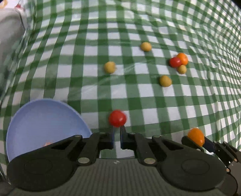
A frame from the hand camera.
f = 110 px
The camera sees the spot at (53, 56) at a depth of 0.225 meters.
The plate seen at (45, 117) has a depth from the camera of 0.180 meters.
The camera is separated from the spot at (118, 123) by 0.187 meters.
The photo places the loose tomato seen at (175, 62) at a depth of 0.260 meters.
